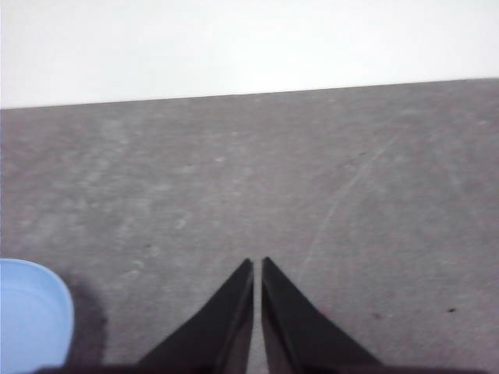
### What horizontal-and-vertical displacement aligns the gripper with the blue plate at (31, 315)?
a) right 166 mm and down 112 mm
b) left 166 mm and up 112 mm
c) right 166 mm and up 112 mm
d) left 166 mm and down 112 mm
d

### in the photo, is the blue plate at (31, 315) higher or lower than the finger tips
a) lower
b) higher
a

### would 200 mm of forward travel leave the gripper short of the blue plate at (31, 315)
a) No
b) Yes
a

